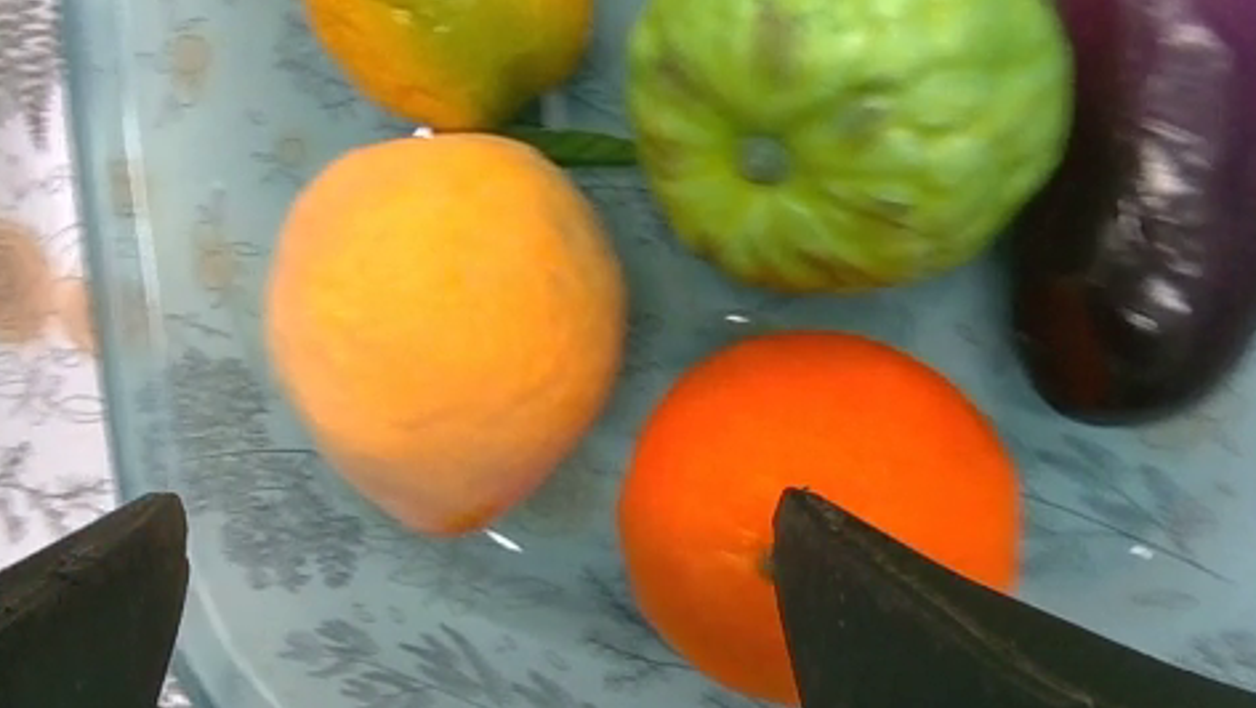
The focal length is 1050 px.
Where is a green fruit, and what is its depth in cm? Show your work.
Pixel: (850, 59)
Endpoints: (636, 147), (1053, 9)
Span in pixels = sqrt((1053 - 636)^2 + (147 - 9)^2) = 439 px
Physical span: about 6.9 cm
Depth = focal length * physical span / span in pixels = 1050 * 6.9 / 439 = 16.5 cm
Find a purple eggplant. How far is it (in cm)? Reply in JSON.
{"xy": [1153, 246], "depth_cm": 17.5}
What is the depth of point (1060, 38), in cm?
16.2
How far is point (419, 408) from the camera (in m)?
0.199
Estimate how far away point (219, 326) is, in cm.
30.3
